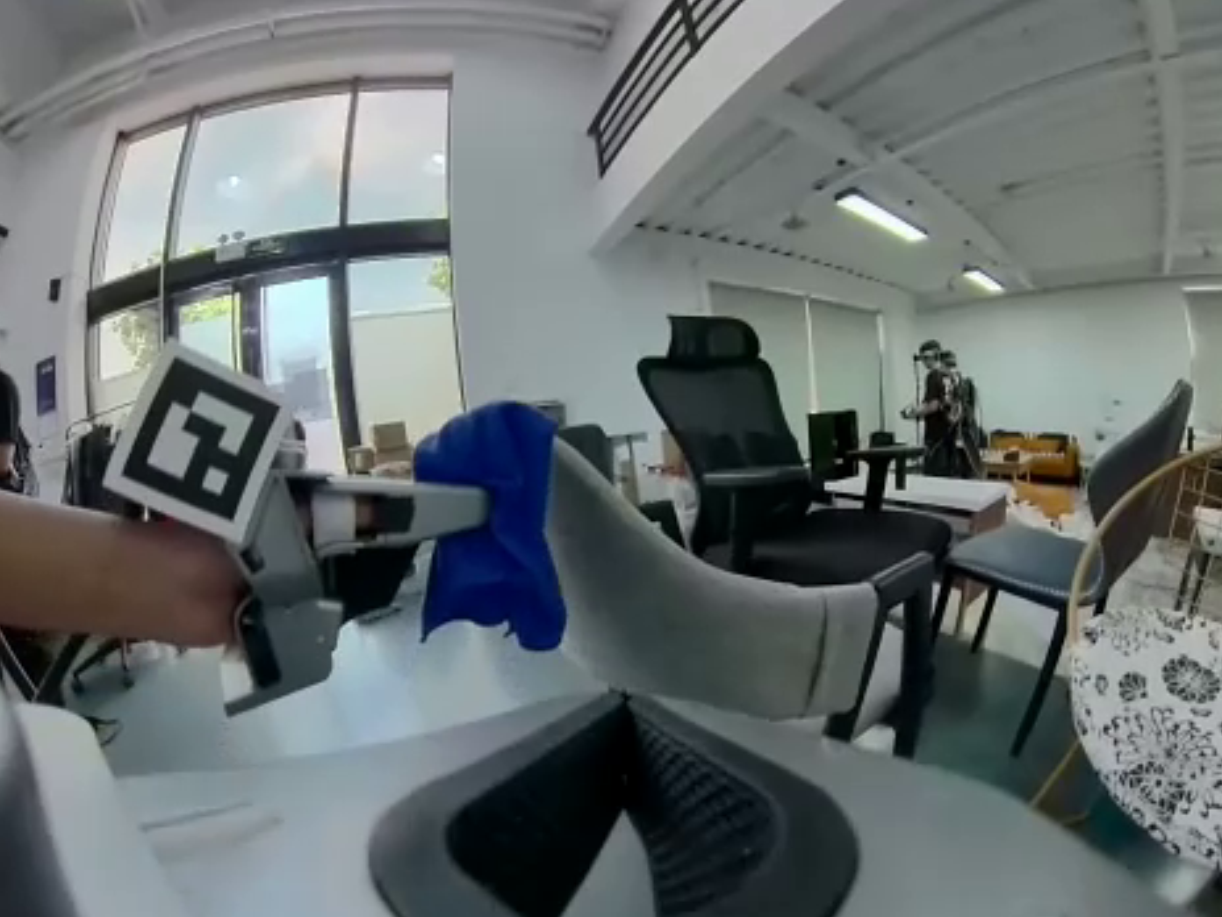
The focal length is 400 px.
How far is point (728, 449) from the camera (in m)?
1.097
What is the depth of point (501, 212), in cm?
273.4
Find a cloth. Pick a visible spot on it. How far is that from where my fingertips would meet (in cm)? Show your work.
Where the fingertips would meet: at (603, 691), depth ≈ 10.7 cm
Cloth: at (496, 528), depth ≈ 23.9 cm
Ahead = object depth − fingertip depth = 23.9 − 10.7 = 13.2 cm
Right of the fingertips ≈ -7.4 cm
Down from the fingertips ≈ -3.9 cm
Distance = √(ahead² + right² + down²) = √(13.2² + (-7.4)² + (-3.9)²) = 15.6 cm
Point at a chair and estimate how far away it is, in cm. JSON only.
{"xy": [699, 591], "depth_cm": 28.5}
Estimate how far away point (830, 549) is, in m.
0.818
